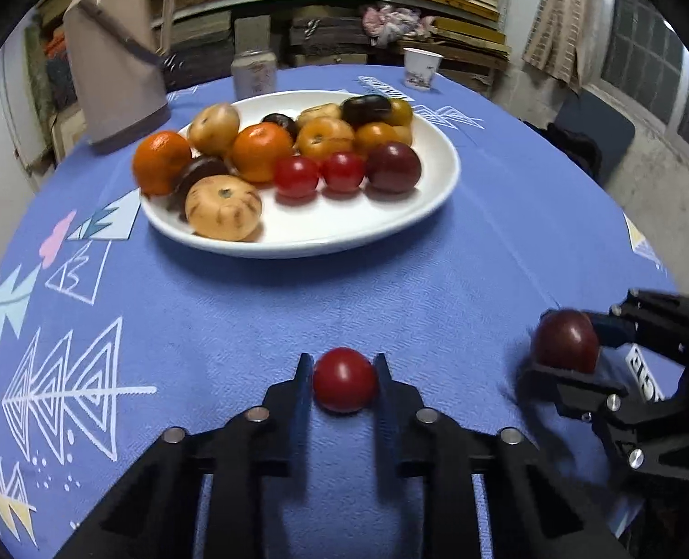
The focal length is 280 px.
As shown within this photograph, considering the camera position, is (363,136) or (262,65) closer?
(363,136)

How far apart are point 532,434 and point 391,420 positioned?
0.304ft

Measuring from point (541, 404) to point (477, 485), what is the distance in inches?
2.29

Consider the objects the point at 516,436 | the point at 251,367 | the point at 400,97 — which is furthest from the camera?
the point at 400,97

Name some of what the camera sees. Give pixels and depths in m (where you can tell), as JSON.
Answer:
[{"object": "small red tomato", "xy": [345, 384], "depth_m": 0.104}, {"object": "paper cup", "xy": [420, 67], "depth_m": 0.401}, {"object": "plum", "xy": [566, 346], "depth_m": 0.091}, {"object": "white plate", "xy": [434, 200], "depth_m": 0.153}, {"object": "beige thermos jug", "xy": [114, 72]}]

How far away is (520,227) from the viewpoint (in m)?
0.201

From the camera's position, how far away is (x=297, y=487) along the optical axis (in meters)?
0.093

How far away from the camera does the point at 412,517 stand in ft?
0.278

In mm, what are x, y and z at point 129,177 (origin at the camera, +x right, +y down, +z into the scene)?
(-245, -120, 237)

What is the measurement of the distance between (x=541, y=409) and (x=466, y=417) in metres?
0.048

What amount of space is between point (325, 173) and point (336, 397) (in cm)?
14.0

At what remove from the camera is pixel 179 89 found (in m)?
0.944

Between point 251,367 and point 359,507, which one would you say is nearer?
point 359,507

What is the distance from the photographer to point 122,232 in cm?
18.1

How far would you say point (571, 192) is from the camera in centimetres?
25.5

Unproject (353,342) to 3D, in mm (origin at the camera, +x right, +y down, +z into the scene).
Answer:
(4, 31, 136)

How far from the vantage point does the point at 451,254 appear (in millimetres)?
177

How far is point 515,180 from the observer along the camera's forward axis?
24.8 cm
